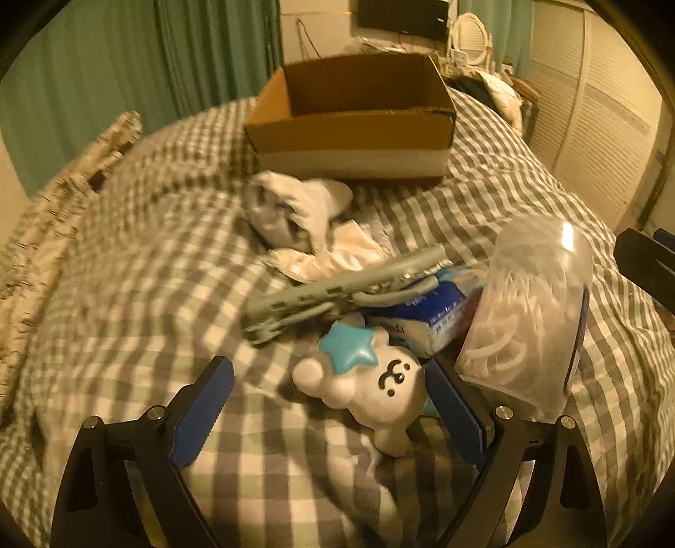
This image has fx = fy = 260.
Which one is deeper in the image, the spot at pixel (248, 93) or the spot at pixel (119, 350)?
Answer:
the spot at pixel (248, 93)
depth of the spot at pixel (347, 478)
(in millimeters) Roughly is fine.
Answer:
approximately 76 mm
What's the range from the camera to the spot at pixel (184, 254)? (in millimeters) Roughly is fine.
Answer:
approximately 164 mm
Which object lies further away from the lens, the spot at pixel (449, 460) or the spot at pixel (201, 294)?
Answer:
the spot at pixel (201, 294)
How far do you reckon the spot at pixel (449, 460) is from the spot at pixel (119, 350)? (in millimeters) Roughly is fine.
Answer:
approximately 168 mm
